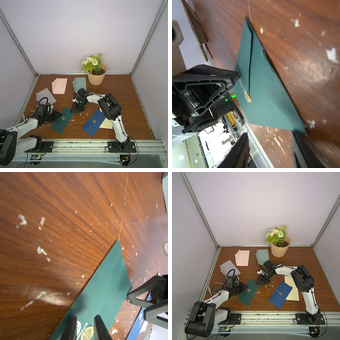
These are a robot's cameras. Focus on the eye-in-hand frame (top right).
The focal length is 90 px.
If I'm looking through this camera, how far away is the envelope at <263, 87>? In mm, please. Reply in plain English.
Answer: The envelope at <263, 87> appears at a camera distance of 118 millimetres.
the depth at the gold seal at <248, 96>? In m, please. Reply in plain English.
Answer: In this image, the depth of the gold seal at <248, 96> is roughly 0.175 metres.
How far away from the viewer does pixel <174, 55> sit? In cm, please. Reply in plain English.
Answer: From the lens, pixel <174, 55> is about 16.1 centimetres away.
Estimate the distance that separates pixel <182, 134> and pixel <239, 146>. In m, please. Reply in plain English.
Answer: The distance separating pixel <182, 134> and pixel <239, 146> is roughly 0.313 metres.
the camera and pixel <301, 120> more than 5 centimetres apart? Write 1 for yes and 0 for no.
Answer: 1
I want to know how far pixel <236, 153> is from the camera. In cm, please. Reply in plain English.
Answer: From the viewpoint of this photo, pixel <236, 153> is 7.5 centimetres away.
